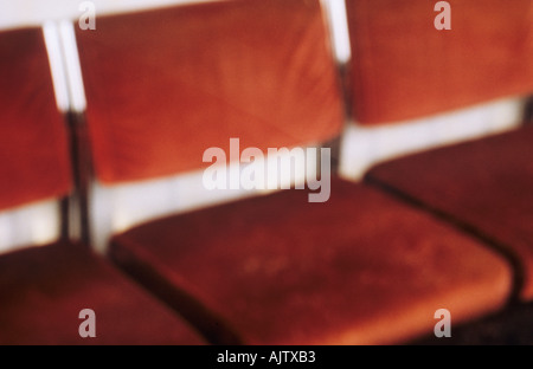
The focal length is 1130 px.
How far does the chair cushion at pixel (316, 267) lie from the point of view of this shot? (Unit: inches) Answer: 64.8 in
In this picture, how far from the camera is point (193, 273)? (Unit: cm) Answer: 163.7 cm
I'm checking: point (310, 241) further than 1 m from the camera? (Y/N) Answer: Y
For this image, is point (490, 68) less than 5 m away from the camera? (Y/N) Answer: Y
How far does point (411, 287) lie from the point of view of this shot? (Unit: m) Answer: 1.604 m
